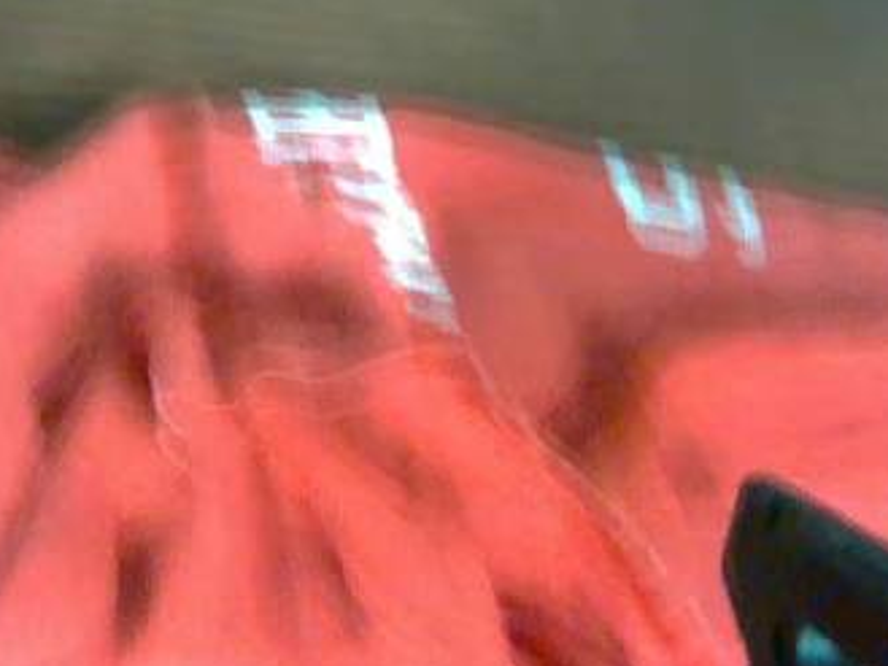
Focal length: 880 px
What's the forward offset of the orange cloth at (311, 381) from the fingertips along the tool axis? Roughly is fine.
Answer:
10 centimetres
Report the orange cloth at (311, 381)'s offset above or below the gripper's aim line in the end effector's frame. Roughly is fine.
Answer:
Down by 6 centimetres
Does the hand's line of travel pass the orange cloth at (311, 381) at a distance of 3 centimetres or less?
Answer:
No
